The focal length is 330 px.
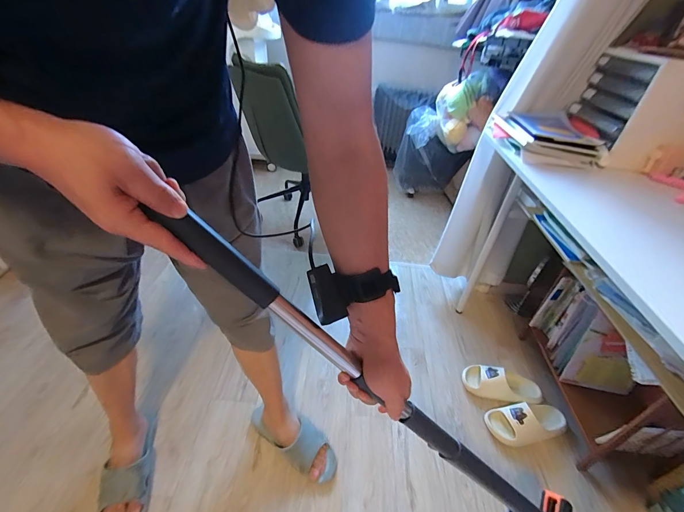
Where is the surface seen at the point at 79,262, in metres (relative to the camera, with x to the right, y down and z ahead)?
(-0.420, 0.010, 0.525)

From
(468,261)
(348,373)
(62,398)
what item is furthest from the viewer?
(468,261)

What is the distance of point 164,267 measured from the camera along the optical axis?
1.315 metres

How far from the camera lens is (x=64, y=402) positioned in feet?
3.264

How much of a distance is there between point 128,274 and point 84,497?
2.125 feet

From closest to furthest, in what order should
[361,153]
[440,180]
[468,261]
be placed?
[361,153], [468,261], [440,180]

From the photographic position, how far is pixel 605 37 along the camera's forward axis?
94.5cm

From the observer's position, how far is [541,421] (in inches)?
41.70

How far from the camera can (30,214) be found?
47.4 centimetres

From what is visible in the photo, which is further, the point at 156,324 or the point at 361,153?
the point at 156,324

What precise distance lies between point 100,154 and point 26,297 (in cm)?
150.6

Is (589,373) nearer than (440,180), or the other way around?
(589,373)

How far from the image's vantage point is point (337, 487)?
0.906 m

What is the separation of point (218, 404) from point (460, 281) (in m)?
1.194

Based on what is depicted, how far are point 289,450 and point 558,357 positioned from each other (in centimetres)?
92.3

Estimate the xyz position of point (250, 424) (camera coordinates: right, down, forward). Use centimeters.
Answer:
(-28.1, 51.8, 101.0)

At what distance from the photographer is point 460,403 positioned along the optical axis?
44.34 inches

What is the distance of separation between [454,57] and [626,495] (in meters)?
2.390

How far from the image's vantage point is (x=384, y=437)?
100.3 centimetres

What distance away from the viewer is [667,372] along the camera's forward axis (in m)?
0.544

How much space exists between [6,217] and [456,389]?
48.97 inches

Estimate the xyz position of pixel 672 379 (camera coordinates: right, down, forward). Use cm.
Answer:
(53.9, 20.1, 53.6)

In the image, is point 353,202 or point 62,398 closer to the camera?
point 353,202
